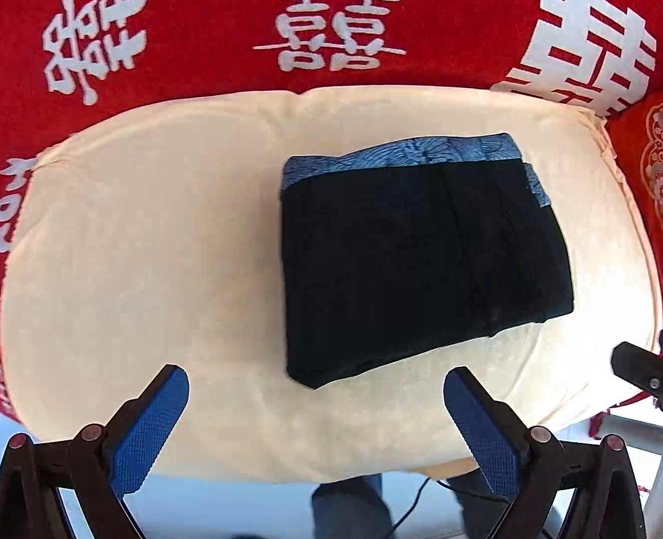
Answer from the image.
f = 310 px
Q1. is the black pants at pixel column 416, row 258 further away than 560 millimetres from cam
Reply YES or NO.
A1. NO.

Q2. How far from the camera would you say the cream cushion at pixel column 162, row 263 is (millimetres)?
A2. 314 millimetres.

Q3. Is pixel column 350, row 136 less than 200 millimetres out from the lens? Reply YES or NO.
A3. NO.

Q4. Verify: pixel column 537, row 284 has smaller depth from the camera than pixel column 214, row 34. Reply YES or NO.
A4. YES.

